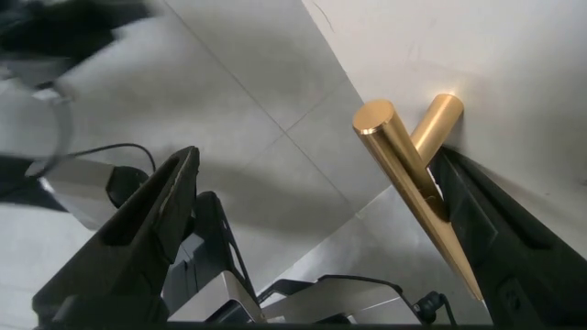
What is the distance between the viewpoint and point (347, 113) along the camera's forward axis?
65.5cm

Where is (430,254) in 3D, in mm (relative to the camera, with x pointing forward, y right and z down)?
(721, 329, 217)

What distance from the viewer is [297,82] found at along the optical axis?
1.914 feet

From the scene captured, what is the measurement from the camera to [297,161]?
0.71 metres

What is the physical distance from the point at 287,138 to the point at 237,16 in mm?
270

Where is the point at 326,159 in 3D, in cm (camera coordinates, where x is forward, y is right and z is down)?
(71.5, 7.6, -1.1)

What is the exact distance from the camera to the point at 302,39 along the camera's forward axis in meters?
0.54

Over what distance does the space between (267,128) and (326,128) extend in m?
0.13

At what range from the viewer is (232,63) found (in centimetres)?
53.3

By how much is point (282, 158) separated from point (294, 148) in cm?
4.0

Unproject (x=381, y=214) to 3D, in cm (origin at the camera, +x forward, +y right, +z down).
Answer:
(86.4, 25.0, 14.5)

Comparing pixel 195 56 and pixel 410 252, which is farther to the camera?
pixel 410 252

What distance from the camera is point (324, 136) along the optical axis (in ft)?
2.20

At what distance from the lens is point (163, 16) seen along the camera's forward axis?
1.550ft

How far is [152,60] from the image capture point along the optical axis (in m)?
0.52

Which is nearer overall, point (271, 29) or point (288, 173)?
point (271, 29)

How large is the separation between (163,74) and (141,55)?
4.5cm

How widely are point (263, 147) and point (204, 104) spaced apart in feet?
0.53

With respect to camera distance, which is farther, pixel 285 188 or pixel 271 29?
pixel 285 188

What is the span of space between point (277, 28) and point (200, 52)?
14.0cm

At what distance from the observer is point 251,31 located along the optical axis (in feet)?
1.68
